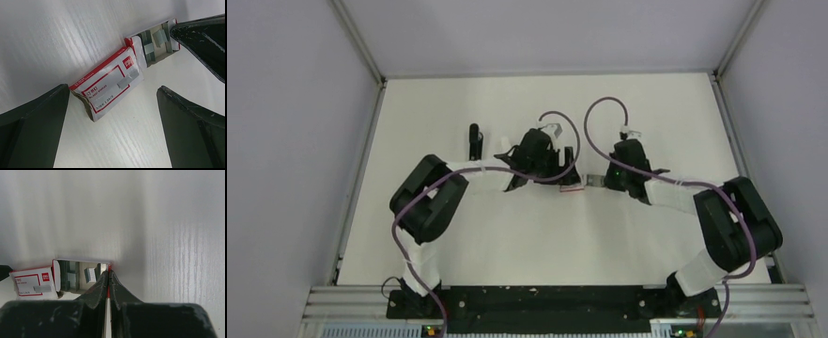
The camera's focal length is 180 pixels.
**Question:** how much left or right till im lined up with the red-and-white staple box sleeve @ (110, 83)
[mm]
**Answer:** Left 1 millimetre.

**Question:** How far should the end effector advance along its axis to be level with the red-and-white staple box sleeve @ (110, 83), in mm?
**Answer:** 12 millimetres.

